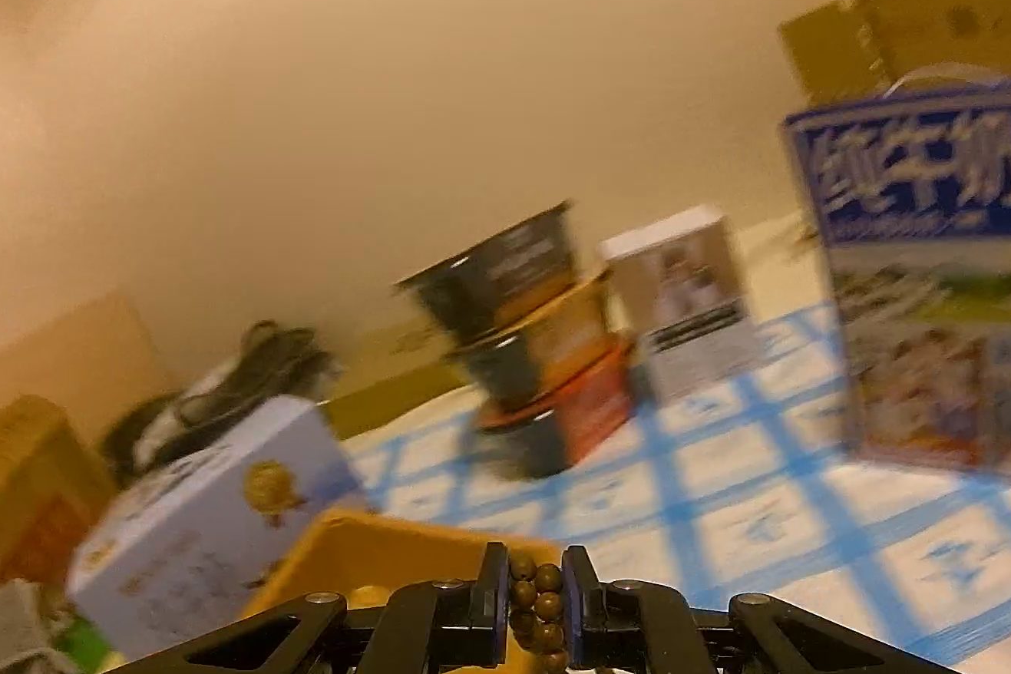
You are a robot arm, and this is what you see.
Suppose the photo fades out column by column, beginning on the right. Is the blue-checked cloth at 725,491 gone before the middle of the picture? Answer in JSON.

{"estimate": "yes"}

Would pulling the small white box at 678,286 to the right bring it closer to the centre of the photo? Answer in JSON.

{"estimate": "no"}

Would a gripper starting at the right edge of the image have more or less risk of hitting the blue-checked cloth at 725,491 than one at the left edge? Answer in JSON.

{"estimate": "more"}

